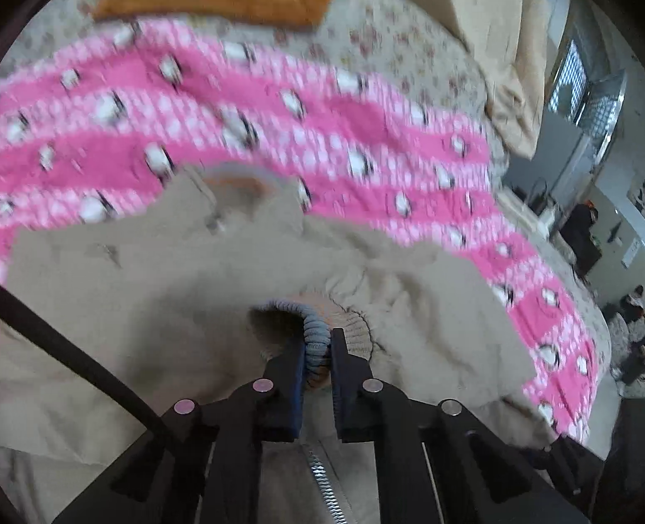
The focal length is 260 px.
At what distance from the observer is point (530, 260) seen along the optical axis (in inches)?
14.63

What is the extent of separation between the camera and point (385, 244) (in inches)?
11.31

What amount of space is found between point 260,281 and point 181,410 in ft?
0.450

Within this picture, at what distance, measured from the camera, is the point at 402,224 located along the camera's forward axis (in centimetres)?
40.8

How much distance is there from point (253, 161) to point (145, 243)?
18.0cm

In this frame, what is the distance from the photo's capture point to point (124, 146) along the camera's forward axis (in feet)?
0.715

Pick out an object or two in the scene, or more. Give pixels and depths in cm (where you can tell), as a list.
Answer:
- beige curtain [505, 67]
- floral bedsheet [382, 37]
- blanket [319, 116]: 33.4 cm
- orange cloth [211, 8]

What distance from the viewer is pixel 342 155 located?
35.2cm

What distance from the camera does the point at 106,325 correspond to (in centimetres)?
11.5

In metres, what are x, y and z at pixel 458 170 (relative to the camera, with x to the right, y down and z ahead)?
(0.278, -0.189, 0.445)

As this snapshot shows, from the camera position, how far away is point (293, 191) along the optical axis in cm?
26.6

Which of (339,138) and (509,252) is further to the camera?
(509,252)

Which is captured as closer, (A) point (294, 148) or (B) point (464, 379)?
(B) point (464, 379)

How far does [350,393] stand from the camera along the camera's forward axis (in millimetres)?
78

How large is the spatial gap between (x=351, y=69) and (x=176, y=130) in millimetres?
307

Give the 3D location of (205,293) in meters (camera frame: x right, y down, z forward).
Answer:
(-0.082, 0.021, 0.165)

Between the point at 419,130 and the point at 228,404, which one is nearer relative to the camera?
the point at 228,404

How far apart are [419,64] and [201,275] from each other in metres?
0.552
